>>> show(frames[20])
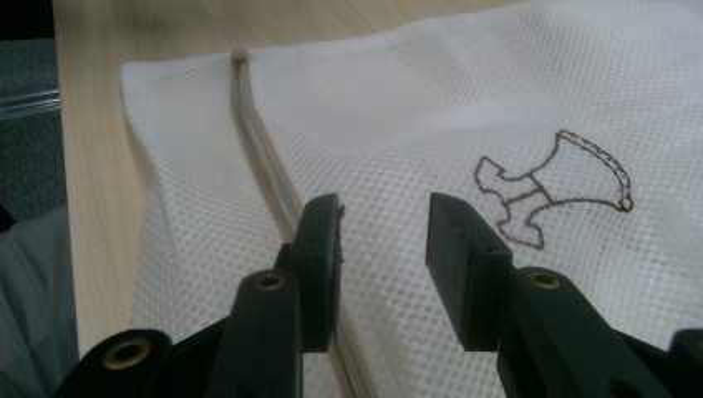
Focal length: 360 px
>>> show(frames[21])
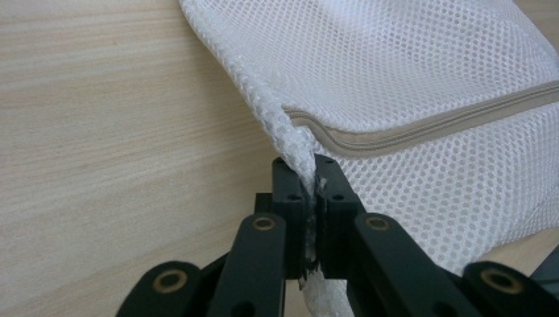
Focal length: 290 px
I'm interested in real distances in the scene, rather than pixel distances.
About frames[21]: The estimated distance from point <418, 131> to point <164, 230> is 5.5 inches.
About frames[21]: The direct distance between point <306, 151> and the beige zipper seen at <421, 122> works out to 3.9 inches.
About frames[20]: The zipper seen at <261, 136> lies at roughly 8.5 inches from the camera.
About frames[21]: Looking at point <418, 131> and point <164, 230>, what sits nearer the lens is point <164, 230>.
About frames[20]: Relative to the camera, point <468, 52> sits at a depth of 10.5 inches.
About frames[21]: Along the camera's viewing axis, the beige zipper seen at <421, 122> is 6.3 inches out.
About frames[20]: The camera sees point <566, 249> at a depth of 6.9 inches.
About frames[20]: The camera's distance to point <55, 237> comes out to 9.2 inches.
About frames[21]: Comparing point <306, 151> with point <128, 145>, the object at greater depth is point <128, 145>.
